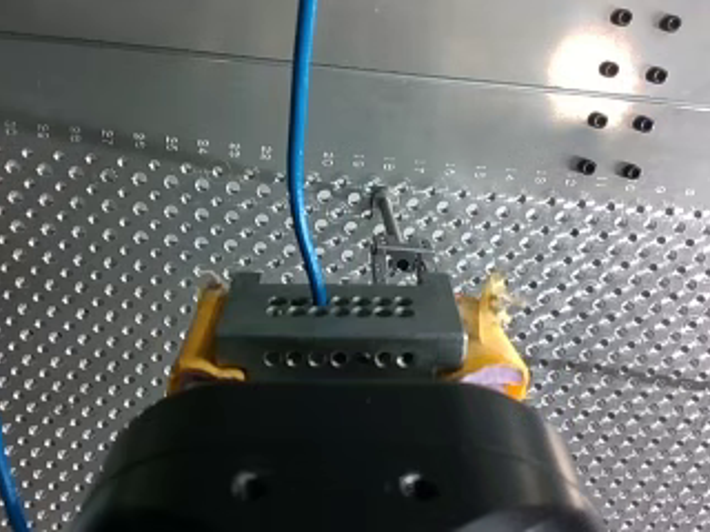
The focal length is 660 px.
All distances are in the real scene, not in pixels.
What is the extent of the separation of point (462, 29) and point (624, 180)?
0.481 feet

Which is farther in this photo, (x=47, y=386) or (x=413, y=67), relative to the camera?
(x=47, y=386)

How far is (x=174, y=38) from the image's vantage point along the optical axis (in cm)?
40.3

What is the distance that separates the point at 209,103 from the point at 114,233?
0.361ft

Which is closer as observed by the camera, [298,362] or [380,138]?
[298,362]

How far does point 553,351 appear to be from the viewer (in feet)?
1.601

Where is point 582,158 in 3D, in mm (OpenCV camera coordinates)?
(148, -70, 438)

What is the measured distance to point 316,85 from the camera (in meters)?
0.414

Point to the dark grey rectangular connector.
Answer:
(336,318)

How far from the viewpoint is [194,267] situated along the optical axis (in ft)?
1.479

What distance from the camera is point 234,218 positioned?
443 mm

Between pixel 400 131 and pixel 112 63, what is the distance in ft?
0.601

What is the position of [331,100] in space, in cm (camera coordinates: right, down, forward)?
(-1.5, -10.4, 41.8)

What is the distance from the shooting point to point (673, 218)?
45.6 cm

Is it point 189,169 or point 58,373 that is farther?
point 58,373

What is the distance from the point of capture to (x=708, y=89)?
1.398 feet

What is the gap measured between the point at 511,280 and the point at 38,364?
1.123 ft

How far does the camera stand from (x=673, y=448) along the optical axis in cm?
52.4
